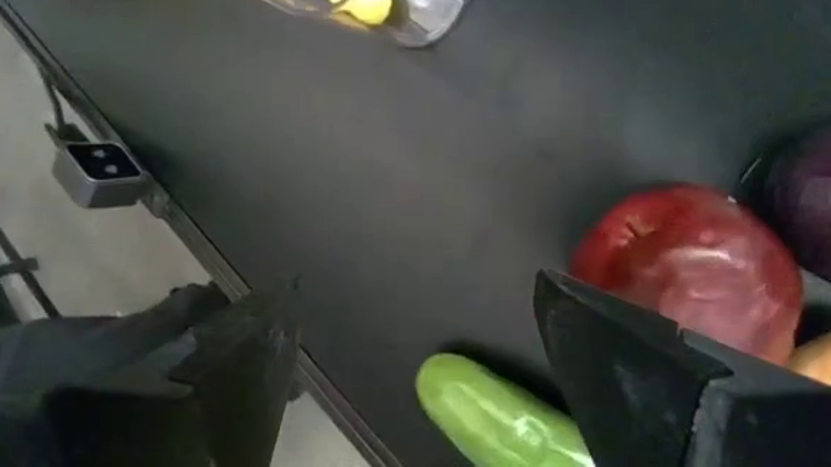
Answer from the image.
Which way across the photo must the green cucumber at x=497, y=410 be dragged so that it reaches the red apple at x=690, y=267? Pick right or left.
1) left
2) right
2
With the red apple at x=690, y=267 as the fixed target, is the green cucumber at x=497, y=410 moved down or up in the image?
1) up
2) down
1
